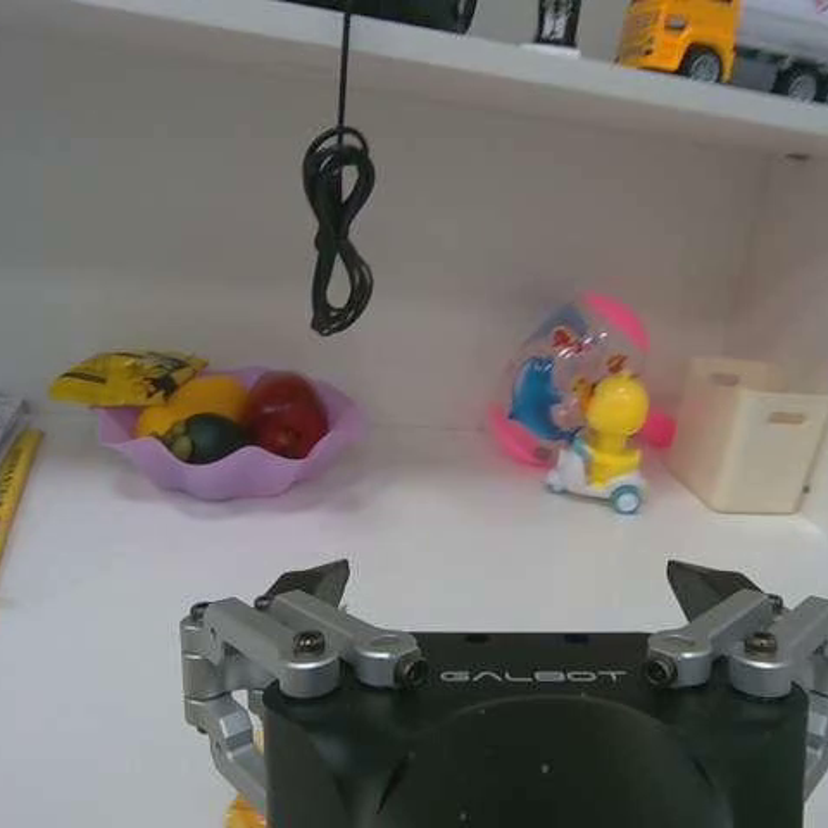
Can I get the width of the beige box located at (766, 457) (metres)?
0.135 m.

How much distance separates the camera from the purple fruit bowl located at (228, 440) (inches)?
20.2 in.

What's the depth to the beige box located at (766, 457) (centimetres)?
59.0 cm.

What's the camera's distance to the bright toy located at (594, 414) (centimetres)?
57.5 cm.

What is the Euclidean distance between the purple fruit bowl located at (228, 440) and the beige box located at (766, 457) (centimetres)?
45.1 cm.

